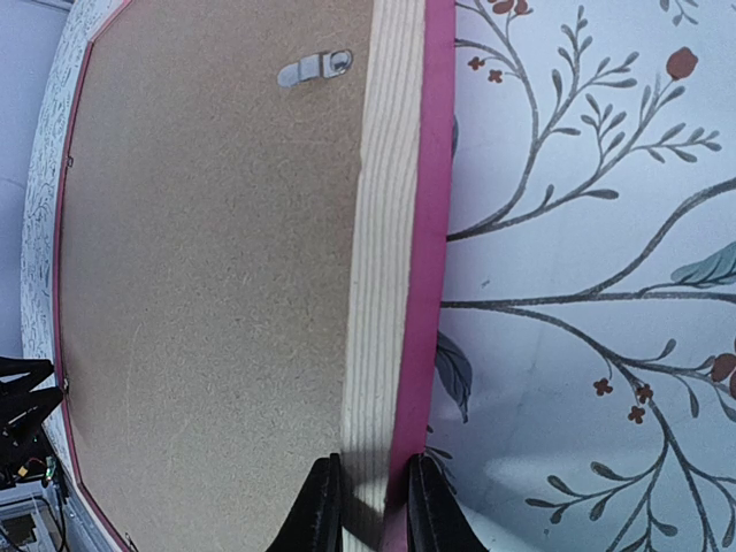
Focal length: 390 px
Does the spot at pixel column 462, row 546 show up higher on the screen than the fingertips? Nope.
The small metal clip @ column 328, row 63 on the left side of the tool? Yep.
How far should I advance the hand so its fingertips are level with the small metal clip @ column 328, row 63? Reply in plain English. Measured along the approach axis, the fingertips are short of the small metal clip @ column 328, row 63 by 6.0 centimetres.
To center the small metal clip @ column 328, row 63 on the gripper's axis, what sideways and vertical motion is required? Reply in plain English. The alignment correction needed for the small metal clip @ column 328, row 63 in gripper coordinates is 1.4 centimetres to the left and 9.9 centimetres up.
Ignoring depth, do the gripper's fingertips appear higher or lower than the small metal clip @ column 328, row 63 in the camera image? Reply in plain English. The gripper's fingertips are lower in the camera image.
